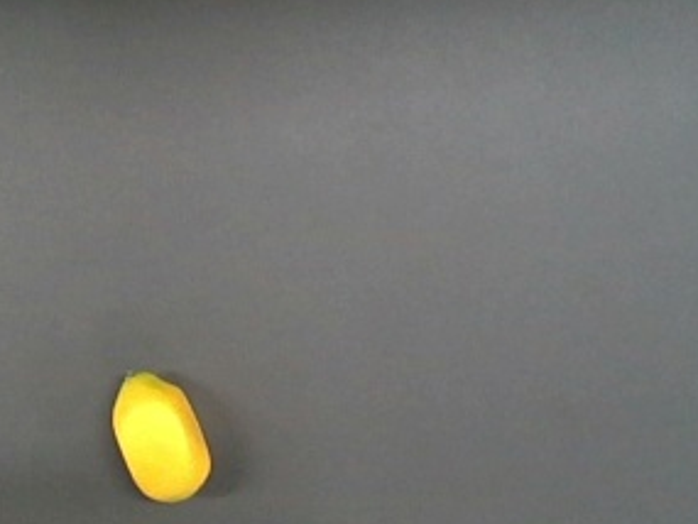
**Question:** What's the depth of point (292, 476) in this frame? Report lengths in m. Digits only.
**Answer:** 0.61

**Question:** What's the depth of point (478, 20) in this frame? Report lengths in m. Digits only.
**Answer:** 0.59

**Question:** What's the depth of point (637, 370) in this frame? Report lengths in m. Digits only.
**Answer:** 0.62

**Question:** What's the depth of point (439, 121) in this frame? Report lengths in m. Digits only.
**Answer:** 0.60

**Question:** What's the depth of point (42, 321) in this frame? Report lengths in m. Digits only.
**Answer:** 0.59

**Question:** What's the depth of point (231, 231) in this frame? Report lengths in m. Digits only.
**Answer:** 0.59

